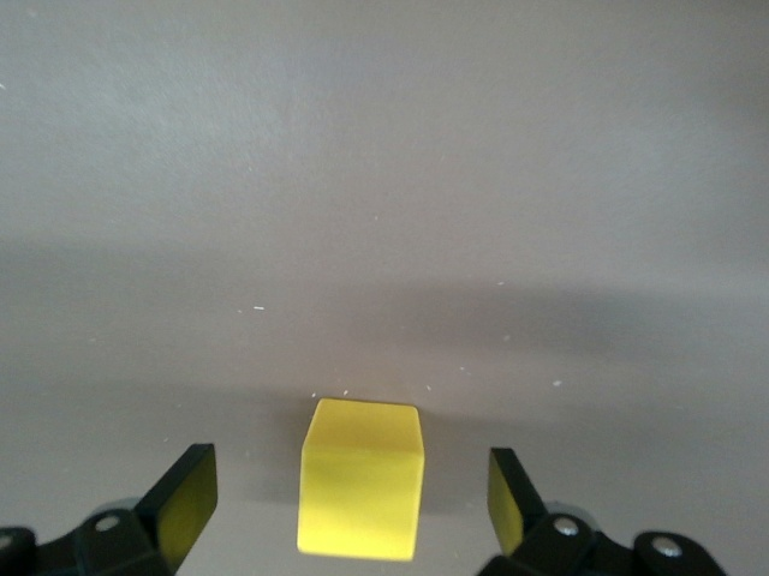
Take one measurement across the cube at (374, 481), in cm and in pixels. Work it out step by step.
Physical span ≈ 4.9 cm
Edge pixels: (300, 474), (422, 486)
Span in pixels = √((422 - 300)² + (486 - 474)²) = 123 px
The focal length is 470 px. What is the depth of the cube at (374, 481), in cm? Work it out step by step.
Distance from the camera = focal length × physical span / span in pixels = 470 × 4.9 / 123 = 18.7 cm
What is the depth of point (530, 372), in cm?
22.8
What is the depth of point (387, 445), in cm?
19.3
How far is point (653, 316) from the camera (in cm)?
22.3
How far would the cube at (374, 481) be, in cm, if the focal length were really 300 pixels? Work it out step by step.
Distance from the camera = focal length × physical span / span in pixels = 300 × 4.9 / 123 = 12.0 cm
